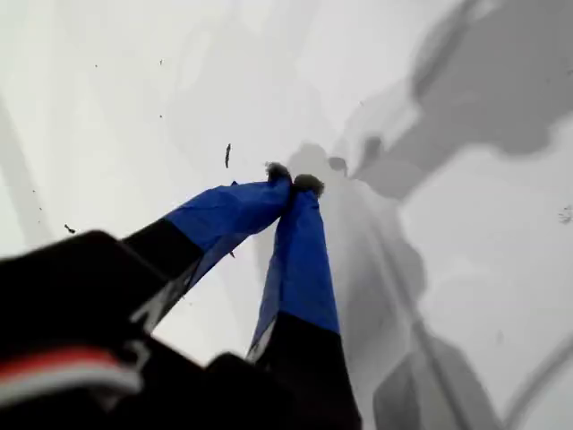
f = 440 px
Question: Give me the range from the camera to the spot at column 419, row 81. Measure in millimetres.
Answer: The camera is 149 mm from the spot at column 419, row 81.

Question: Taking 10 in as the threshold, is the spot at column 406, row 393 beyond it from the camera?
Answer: No.

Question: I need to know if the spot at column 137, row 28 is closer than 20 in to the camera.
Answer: Yes.

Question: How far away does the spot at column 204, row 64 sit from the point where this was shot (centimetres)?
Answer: It's about 20 cm away.

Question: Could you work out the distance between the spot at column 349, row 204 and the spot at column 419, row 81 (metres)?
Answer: 0.05 m or so.

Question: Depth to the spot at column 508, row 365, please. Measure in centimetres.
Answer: Maybe 15 cm.

